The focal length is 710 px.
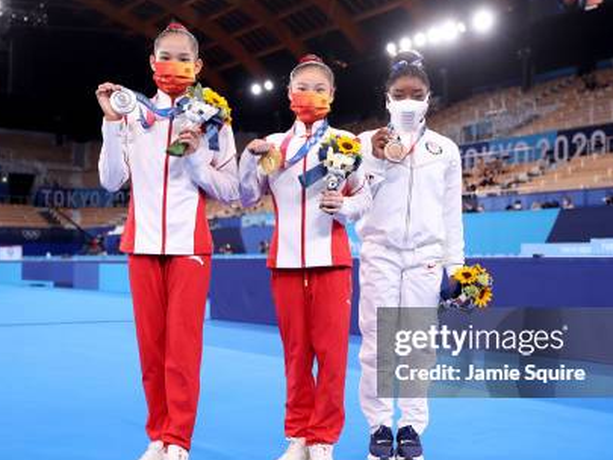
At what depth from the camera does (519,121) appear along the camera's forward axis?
1004 inches

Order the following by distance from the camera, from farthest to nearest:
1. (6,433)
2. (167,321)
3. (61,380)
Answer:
1. (61,380)
2. (6,433)
3. (167,321)

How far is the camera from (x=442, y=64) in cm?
2970

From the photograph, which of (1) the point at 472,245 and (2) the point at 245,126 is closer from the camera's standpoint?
(1) the point at 472,245

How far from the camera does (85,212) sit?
3687 cm

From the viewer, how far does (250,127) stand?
3831 cm

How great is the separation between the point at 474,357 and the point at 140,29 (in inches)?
1227

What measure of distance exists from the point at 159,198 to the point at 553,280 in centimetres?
447

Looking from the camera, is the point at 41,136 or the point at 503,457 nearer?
the point at 503,457

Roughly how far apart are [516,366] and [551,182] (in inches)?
621

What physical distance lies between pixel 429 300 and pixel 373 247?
365 mm

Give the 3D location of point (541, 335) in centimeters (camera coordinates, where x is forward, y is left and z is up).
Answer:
(552, -182, -82)

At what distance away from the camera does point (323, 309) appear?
10.5ft

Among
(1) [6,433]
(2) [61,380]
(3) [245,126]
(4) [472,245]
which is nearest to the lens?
(1) [6,433]

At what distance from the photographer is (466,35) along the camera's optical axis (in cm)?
2752

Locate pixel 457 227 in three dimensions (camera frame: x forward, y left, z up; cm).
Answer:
(346, -74, 1)

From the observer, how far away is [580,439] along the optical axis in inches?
150

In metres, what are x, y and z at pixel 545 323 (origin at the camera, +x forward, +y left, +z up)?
(5.85, -1.97, -0.77)

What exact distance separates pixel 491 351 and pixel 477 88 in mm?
26792

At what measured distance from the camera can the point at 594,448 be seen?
143 inches

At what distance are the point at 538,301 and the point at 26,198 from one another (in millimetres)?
34723

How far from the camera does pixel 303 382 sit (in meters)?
3.28

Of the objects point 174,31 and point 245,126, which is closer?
point 174,31
